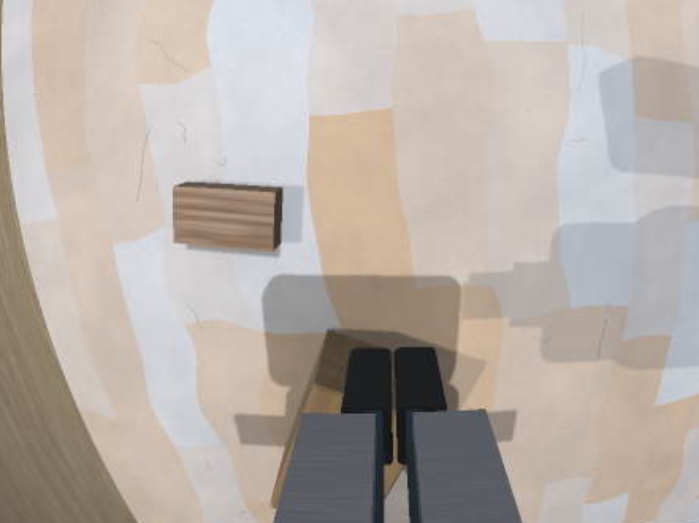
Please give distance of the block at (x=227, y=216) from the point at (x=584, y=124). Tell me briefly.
roughly 13.9 centimetres
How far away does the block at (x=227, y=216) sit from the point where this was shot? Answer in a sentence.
It's about 15.5 centimetres away.
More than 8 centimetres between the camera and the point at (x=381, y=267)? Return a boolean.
True
